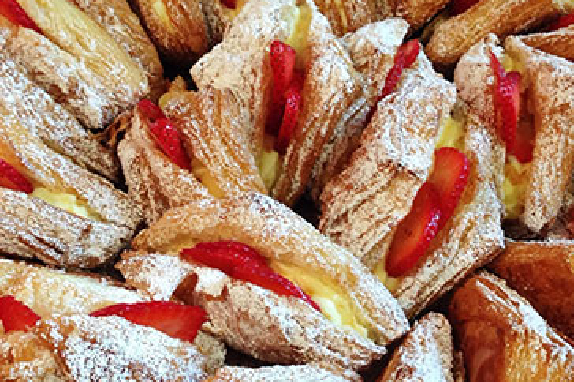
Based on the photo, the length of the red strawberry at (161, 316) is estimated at 4 centimeters.
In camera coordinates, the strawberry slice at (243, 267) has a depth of 46 centimeters.
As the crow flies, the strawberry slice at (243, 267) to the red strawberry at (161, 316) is 3 centimeters.
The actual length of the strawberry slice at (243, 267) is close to 5 centimeters.
